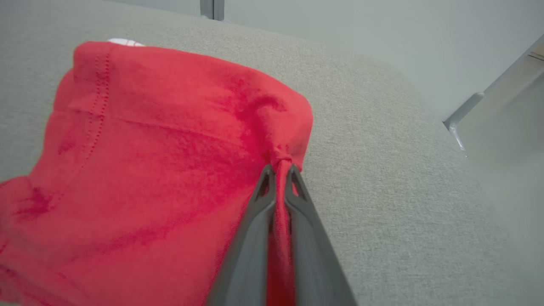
Work out how far the surface at (273, 18) is from the camera's viewpoint. Use cm.
Answer: 63.1 centimetres
How far does the camera sit from the surface at (312, 51)? Use cm.
Answer: 33.2 centimetres
Please report the distance between the lens and the surface at (388, 57). Use cm.
Answer: 68.4 centimetres
